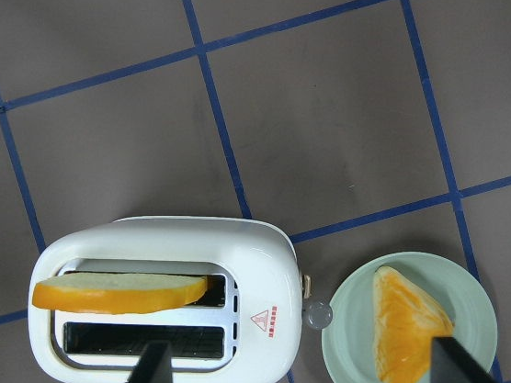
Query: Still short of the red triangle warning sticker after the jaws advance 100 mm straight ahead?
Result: Yes.
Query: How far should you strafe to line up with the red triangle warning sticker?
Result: Close to 16 mm to the left.
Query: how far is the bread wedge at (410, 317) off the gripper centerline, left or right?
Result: Should be 141 mm to the right.
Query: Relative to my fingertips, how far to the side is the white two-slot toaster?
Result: Should be 38 mm to the left.
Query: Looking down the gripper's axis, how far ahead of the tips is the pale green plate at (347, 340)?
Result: Approximately 330 mm.
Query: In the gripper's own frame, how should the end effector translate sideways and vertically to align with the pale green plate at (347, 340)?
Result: It's 83 mm to the right and 153 mm down.
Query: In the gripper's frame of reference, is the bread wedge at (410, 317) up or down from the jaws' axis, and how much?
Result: The gripper's vertical error to the bread wedge at (410, 317), expressed in its own frame, is 107 mm down.
